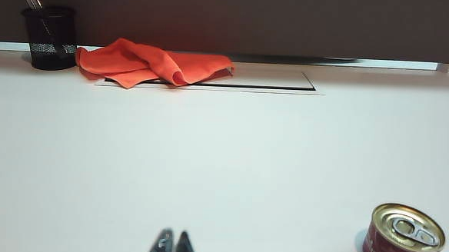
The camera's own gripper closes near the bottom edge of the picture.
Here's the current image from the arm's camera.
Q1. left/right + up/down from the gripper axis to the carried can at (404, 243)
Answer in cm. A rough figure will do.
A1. right by 16 cm and down by 14 cm

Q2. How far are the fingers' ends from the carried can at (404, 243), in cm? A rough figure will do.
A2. 24 cm

